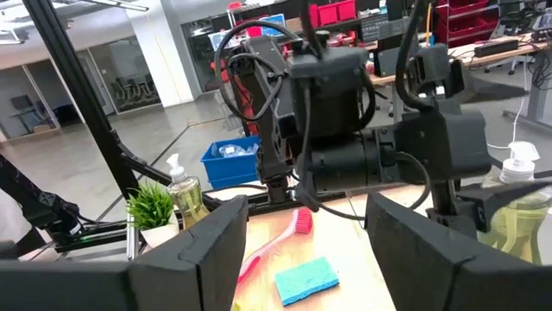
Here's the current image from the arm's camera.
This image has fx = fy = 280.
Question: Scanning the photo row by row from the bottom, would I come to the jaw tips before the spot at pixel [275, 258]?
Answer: No

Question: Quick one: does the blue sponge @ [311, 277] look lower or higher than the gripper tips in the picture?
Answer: Lower

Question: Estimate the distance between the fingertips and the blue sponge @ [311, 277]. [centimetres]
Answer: Approximately 42.9 cm

